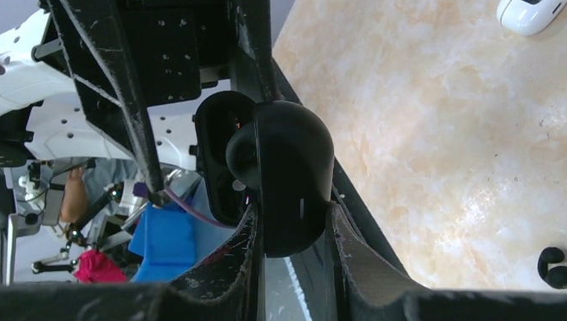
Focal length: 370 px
- Which has the lower depth value, the spot at 364,163 or the spot at 438,224?
= spot at 438,224
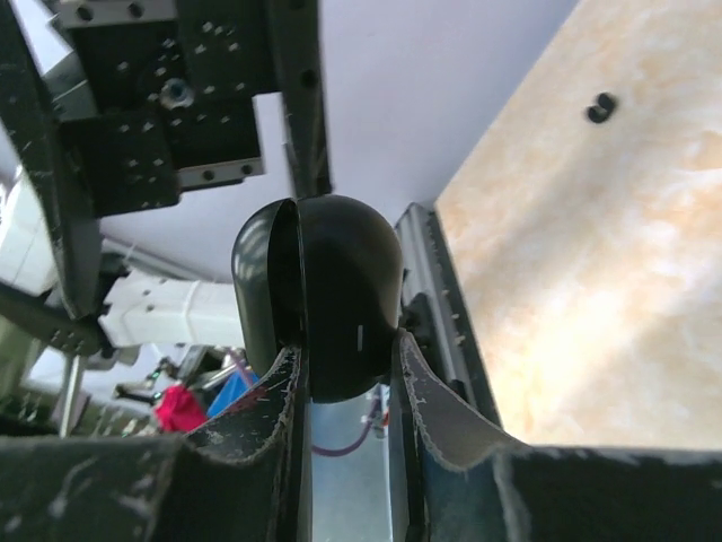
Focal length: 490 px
- Which has the lower depth value, the spot at 173,335 or the spot at 148,353?
= spot at 173,335
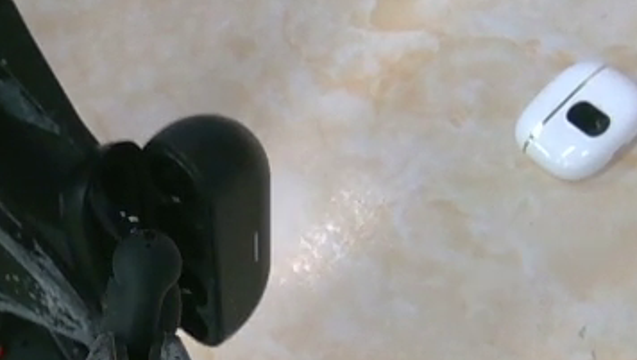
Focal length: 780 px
- Which has the lower depth value, the spot at 56,11 or the spot at 170,301?
= spot at 170,301
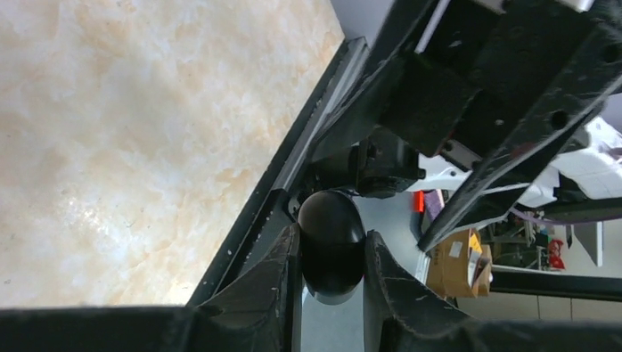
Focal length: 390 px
- Which has the lower depth value, the spot at 460,39 or the spot at 338,331?
= spot at 460,39
